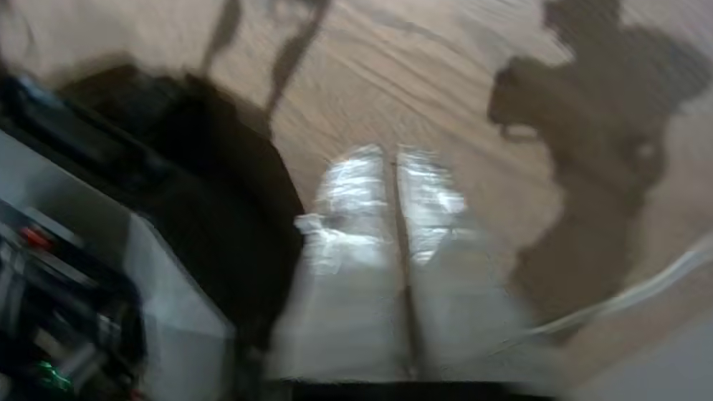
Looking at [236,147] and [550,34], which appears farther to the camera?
[236,147]

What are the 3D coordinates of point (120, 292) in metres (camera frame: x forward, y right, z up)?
(0.480, -0.249, -0.097)

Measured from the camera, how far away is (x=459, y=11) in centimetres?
48.8

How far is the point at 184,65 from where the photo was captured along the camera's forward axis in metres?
0.62

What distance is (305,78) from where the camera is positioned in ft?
1.90

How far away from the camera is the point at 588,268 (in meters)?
0.60

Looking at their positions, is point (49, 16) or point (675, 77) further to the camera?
point (49, 16)

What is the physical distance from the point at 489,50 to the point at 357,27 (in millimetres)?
151

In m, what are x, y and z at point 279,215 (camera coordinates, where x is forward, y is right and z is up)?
(0.710, -0.119, -0.023)

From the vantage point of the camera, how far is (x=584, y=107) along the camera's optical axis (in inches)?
19.69

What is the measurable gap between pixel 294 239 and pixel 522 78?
0.41m

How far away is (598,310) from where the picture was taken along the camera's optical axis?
62.3 centimetres

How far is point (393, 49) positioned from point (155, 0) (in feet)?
1.05

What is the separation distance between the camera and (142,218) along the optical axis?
414 millimetres

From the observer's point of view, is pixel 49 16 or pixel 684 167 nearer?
pixel 684 167

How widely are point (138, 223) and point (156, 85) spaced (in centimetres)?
22.5

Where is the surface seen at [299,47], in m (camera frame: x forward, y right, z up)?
(0.561, -0.070, 0.189)

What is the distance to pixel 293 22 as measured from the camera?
1.796 feet

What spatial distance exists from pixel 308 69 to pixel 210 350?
1.138 ft

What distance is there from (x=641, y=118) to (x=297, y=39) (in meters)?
0.40

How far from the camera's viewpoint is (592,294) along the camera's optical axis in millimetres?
613
